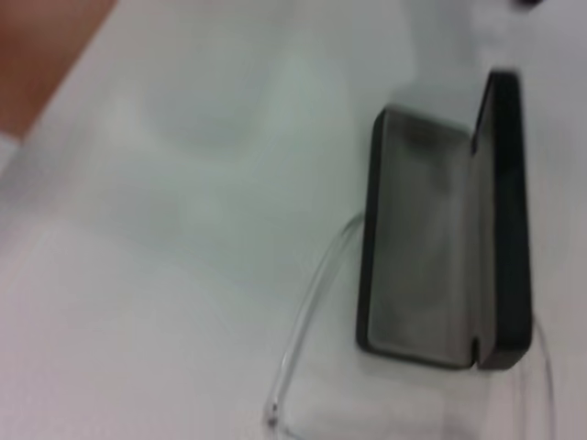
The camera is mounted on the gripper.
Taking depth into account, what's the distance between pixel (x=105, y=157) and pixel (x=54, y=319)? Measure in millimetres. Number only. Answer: 93
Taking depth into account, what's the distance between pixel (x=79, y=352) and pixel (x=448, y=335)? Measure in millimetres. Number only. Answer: 208
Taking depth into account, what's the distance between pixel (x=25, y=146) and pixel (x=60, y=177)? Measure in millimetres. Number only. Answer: 25
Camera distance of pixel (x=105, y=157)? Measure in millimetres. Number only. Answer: 314
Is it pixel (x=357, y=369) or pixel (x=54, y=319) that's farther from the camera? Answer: pixel (x=357, y=369)
